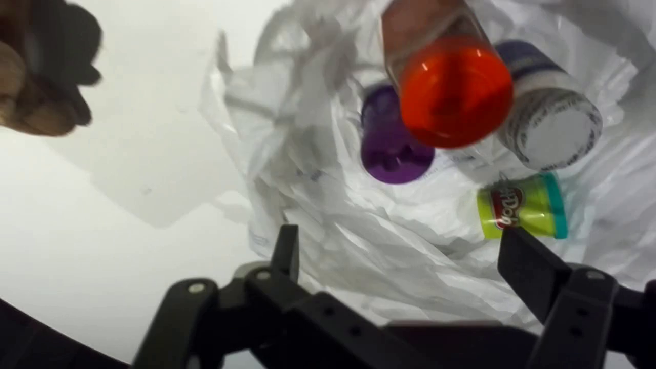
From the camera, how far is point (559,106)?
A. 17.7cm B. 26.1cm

A

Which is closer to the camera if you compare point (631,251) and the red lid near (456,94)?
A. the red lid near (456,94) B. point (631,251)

A

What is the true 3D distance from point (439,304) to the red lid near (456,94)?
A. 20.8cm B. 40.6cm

A

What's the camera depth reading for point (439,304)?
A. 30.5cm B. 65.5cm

A

